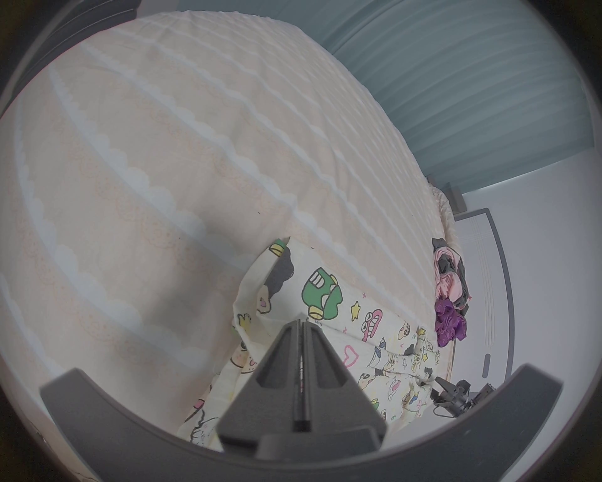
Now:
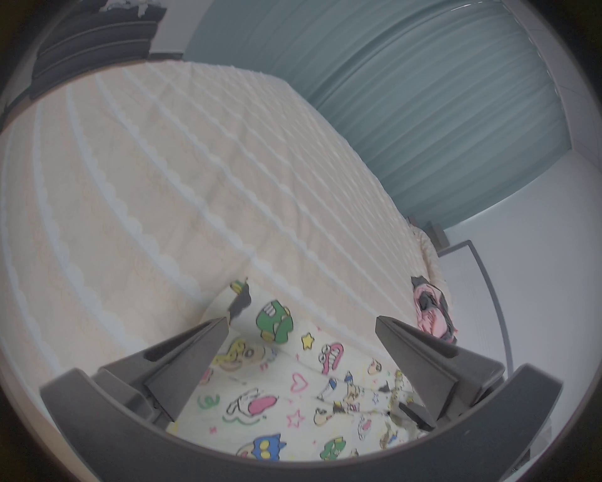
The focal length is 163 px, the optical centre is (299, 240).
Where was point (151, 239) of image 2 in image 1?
[164, 193]
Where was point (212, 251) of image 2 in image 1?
[245, 202]
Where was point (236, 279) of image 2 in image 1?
[277, 238]
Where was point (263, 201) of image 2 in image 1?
[297, 144]
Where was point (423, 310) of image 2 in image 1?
[442, 273]
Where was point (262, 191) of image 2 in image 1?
[294, 132]
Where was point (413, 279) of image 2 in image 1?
[434, 240]
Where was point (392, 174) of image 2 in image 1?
[414, 128]
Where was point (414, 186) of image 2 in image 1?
[436, 144]
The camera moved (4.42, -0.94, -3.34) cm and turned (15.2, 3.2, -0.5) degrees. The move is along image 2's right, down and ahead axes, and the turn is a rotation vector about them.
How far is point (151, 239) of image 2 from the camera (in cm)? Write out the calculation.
Same point in image 1: (164, 193)
Lens distortion: too large to triangulate
Depth ~ 13.0 cm
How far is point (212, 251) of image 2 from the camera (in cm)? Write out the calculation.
Same point in image 1: (245, 202)
Lens distortion: too large to triangulate
Depth ~ 17.1 cm
